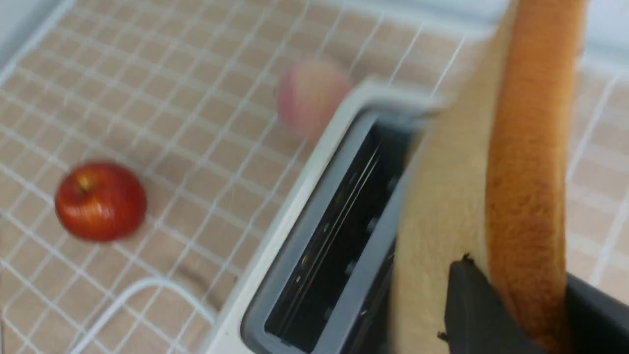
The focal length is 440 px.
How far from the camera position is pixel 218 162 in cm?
52.3

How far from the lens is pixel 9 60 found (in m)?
0.717

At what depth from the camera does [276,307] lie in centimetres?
24.1

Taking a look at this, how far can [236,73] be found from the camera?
0.584 metres

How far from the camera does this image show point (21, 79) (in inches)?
27.71

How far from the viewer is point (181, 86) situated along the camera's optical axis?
0.601m

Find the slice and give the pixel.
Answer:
(492, 187)

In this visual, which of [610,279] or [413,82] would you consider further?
[413,82]

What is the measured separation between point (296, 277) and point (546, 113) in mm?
180

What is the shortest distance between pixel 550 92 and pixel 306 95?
1.403 ft

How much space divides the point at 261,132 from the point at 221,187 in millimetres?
80

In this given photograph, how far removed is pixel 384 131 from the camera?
0.279 metres

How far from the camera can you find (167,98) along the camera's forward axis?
59.5 cm

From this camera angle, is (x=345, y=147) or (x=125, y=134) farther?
(x=125, y=134)

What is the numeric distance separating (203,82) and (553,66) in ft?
1.809

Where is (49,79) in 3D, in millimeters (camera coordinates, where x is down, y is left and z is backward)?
(-162, 419, -684)

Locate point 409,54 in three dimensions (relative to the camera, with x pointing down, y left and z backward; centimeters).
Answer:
(-15.2, -9.9, -52.0)

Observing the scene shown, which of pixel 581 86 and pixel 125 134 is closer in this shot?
pixel 581 86
